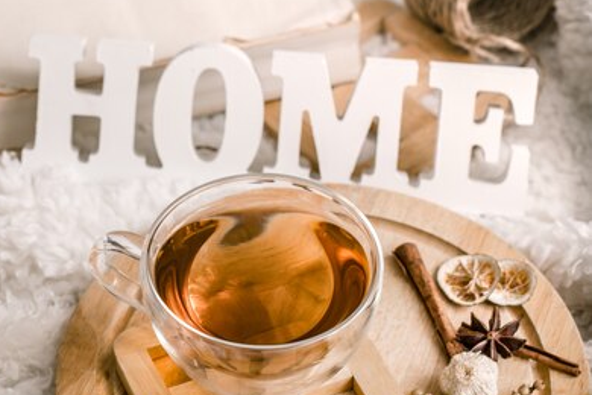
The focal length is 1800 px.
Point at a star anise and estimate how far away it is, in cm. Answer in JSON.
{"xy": [491, 336], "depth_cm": 78.1}
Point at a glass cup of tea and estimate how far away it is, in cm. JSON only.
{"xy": [251, 283], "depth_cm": 76.8}
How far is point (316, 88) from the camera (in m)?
0.872
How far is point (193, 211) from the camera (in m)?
0.767
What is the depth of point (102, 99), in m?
0.880
